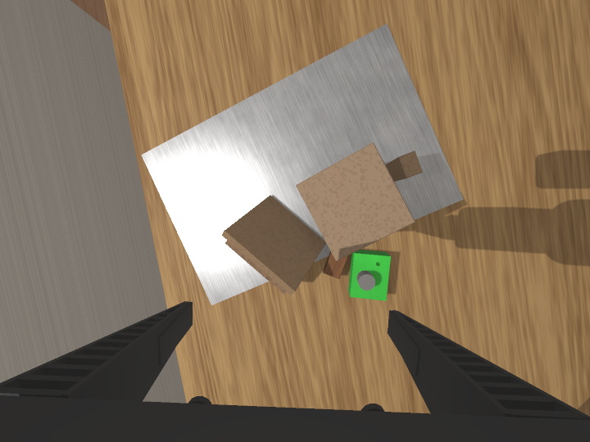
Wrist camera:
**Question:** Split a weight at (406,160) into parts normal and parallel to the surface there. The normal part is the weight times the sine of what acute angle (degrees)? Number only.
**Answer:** 90

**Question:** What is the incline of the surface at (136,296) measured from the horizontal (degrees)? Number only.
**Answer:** 90

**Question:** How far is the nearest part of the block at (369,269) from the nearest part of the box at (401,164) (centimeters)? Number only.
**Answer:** 10.3

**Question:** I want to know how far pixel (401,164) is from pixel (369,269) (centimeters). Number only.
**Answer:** 15.1

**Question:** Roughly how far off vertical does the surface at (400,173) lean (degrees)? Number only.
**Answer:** 1

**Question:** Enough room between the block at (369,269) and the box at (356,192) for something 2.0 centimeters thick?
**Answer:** yes

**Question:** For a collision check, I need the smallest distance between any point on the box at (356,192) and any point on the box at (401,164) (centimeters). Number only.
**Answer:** 3.5

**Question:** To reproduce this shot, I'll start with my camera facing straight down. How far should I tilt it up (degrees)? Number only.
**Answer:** 8

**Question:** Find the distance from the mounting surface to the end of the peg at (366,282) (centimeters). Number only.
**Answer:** 2.0

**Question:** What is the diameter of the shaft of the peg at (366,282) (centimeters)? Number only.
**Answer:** 2.2

